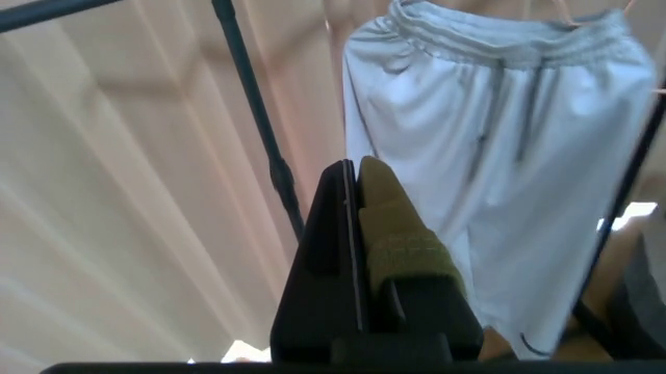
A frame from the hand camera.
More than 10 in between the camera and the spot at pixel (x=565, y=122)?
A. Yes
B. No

A

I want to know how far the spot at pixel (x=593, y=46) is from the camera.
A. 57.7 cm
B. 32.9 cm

B

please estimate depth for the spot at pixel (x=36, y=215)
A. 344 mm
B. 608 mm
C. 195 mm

B

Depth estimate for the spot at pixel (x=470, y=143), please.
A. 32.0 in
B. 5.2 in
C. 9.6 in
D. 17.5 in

D

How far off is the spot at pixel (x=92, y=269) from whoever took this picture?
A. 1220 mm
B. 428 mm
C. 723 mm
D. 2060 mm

C

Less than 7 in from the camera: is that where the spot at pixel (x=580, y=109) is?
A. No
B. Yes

A

